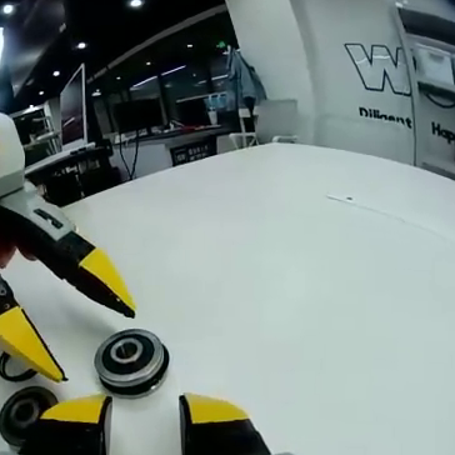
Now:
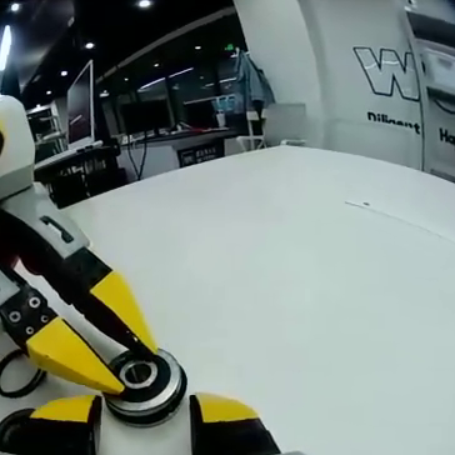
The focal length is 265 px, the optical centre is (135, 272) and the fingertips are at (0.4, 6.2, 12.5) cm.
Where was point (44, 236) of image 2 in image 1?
[38, 224]
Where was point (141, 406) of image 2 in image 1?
[127, 377]
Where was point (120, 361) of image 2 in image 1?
[112, 340]
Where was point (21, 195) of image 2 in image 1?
[14, 194]
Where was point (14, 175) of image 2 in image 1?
[6, 179]
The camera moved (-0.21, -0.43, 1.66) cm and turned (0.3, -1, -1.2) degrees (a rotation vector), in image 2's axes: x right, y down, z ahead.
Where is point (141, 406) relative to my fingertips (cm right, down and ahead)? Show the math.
In image 1: (127, 377)
Lens distortion: too large to triangulate
Estimated depth ≈ 11.0 cm
Right of the camera ≈ 0.3 cm
Down from the camera ≈ 6.1 cm
Offset = (right, down, depth) − fingertips = (0.3, 6.1, 11.0) − (0.4, 6.2, 12.5) = (-0.1, -0.1, -1.5) cm
Is that point where the fingertips would close? yes
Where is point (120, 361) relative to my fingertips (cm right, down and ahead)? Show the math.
In image 1: (112, 340)
Lens distortion: too large to triangulate
Estimated depth ≈ 13.2 cm
Right of the camera ≈ -0.8 cm
Down from the camera ≈ 4.7 cm
Offset = (right, down, depth) − fingertips = (-0.8, 4.7, 13.2) − (0.4, 6.2, 12.5) = (-1.2, -1.5, 0.7) cm
Is that point where the fingertips would close? maybe
